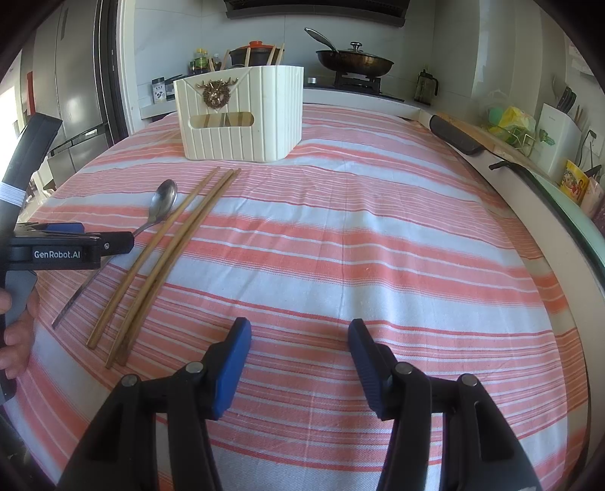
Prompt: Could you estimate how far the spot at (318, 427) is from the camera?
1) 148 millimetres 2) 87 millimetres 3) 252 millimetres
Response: 2

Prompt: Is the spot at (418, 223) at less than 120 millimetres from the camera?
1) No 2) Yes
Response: 1

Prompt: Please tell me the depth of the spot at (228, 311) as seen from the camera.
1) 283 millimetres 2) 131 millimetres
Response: 2

